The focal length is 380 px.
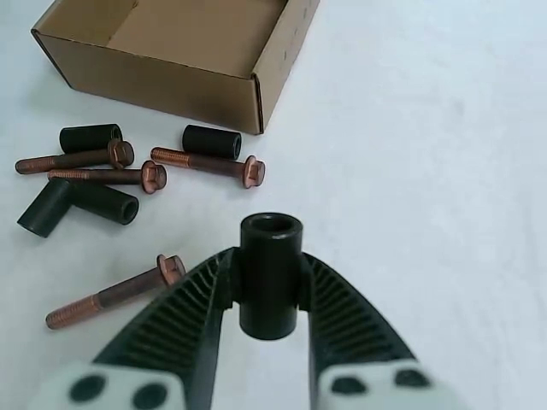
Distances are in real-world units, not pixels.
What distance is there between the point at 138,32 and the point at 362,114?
18.9cm

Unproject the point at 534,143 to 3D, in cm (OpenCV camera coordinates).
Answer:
(16.2, -3.9, 24.8)

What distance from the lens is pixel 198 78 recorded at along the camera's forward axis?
0.23 meters

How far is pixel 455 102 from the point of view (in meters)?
0.27

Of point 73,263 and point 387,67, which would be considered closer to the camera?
point 73,263

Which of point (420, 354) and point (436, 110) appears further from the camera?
point (436, 110)

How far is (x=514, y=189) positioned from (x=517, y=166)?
0.02 metres

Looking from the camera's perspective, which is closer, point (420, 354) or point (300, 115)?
point (420, 354)

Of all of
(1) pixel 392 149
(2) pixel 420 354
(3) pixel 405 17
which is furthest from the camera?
(3) pixel 405 17

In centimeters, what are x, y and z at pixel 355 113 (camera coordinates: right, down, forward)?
(5.1, -6.3, 26.5)

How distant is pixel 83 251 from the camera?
0.745 feet

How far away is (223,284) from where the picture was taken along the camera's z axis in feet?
0.40

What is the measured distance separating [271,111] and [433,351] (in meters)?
0.17

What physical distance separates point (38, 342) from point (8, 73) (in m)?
0.21

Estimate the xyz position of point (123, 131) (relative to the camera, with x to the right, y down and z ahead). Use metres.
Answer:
(-0.108, -0.051, 0.266)

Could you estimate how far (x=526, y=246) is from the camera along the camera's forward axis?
0.22m

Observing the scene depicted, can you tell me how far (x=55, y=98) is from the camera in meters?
0.28

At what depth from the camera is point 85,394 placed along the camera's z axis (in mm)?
73

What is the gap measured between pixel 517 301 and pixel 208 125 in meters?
0.21

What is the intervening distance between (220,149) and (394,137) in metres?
0.11

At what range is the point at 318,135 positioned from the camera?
258 mm

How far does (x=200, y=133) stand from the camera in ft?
0.79

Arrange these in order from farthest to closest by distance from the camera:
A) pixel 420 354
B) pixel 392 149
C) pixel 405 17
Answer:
pixel 405 17 → pixel 392 149 → pixel 420 354
